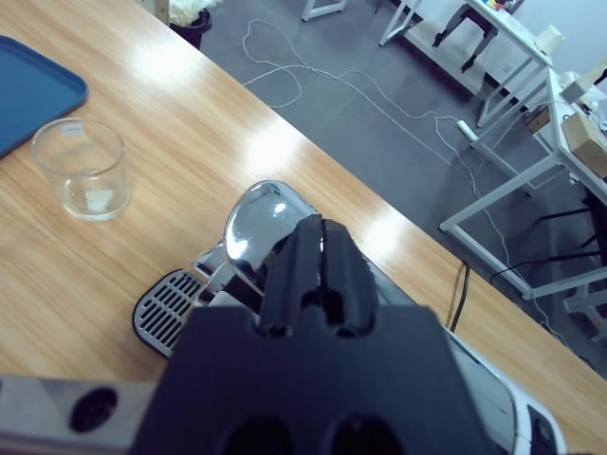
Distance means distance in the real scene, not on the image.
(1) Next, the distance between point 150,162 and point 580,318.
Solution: My estimate is 2.81 m.
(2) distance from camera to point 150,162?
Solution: 0.37 m or so.
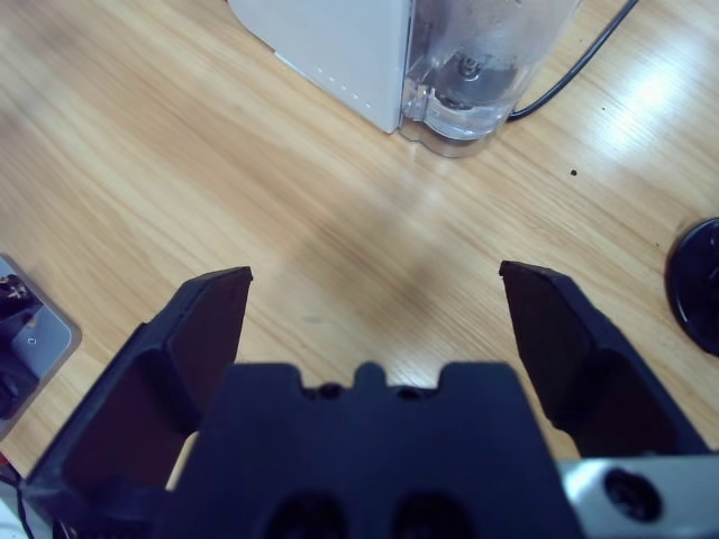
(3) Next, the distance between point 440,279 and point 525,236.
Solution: My estimate is 0.07 m.
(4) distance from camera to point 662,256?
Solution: 0.25 m or so.
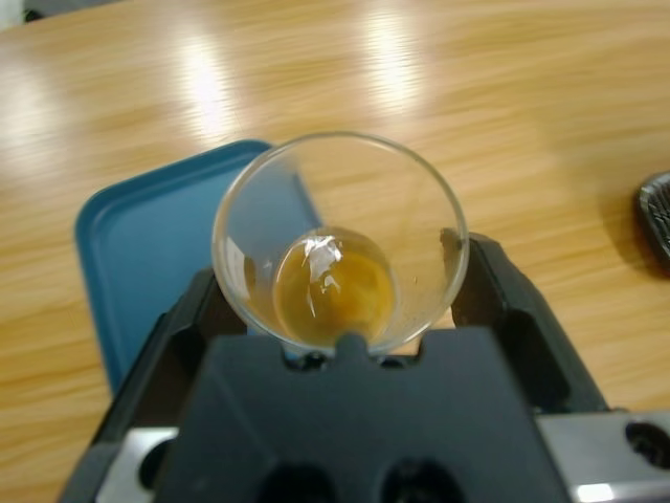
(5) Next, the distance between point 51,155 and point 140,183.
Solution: My estimate is 0.09 m.
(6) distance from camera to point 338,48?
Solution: 0.29 m or so.
